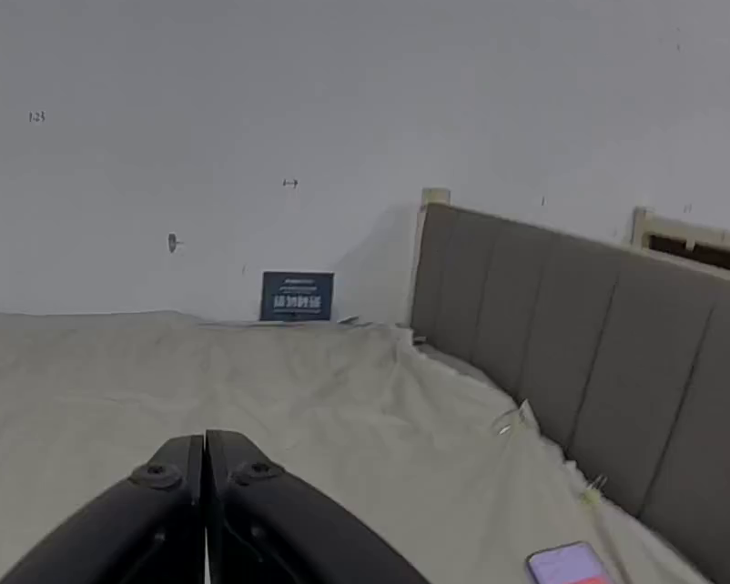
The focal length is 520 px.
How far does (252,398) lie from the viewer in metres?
0.790

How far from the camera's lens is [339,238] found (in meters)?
1.261

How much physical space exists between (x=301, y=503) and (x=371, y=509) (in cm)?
53.6

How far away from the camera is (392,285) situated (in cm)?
133.9

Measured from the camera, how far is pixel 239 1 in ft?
3.397

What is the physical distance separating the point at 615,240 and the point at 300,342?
110.0 cm

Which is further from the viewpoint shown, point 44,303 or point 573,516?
point 44,303

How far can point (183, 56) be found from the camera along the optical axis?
3.368 feet

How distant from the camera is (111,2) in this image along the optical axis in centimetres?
93.5

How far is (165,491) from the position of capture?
0.264ft

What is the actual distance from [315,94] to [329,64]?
8.2 centimetres

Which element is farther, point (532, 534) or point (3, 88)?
point (3, 88)

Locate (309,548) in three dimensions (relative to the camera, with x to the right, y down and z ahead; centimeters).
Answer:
(-0.6, 3.8, 7.1)

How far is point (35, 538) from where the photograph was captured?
0.406 m

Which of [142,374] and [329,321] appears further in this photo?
[329,321]

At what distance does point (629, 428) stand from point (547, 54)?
1125mm

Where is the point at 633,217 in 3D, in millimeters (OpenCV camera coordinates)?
(891, -205, 1582)

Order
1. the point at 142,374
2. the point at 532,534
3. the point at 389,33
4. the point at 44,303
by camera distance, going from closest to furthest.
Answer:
the point at 532,534 < the point at 142,374 < the point at 44,303 < the point at 389,33

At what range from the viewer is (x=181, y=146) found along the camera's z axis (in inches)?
42.47

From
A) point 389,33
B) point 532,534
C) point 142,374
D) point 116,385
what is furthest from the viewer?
point 389,33

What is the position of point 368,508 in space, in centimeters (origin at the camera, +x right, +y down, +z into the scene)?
(1.5, 24.8, 57.3)

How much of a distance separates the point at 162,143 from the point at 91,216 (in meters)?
0.238

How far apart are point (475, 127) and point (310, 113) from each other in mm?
447
